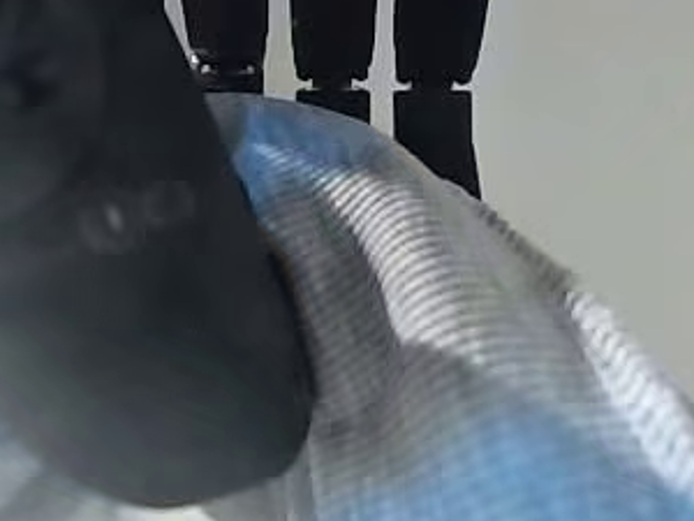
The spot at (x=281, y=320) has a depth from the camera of 0.074 m.
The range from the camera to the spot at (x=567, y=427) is 0.065 m.
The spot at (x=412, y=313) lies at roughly 0.071 m from the camera.
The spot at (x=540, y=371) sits 0.068 m from the camera.
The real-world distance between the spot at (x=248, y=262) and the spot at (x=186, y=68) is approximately 0.020 m.
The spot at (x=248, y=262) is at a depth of 0.070 m.
